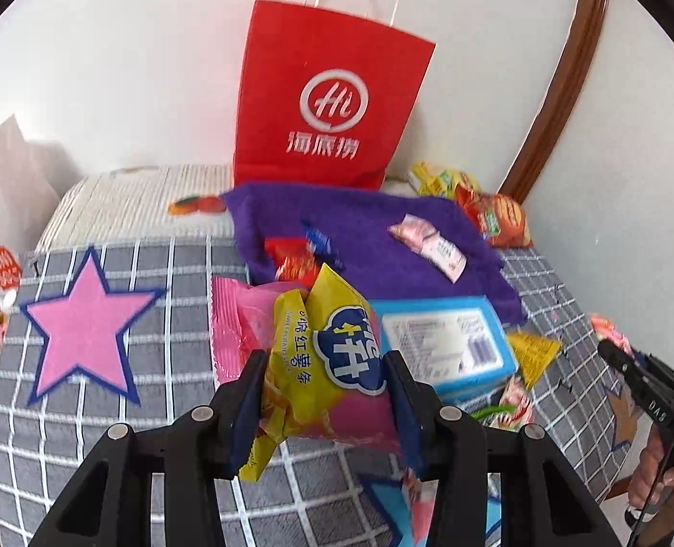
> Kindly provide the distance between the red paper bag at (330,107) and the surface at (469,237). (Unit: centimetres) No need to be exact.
27 centimetres
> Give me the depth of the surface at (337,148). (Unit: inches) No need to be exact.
15 inches
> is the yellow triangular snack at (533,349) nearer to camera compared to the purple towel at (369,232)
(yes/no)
Yes
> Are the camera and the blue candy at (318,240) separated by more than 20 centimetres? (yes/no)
Yes
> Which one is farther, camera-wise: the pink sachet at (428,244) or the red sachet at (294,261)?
The pink sachet
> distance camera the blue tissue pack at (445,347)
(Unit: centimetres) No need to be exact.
23 centimetres
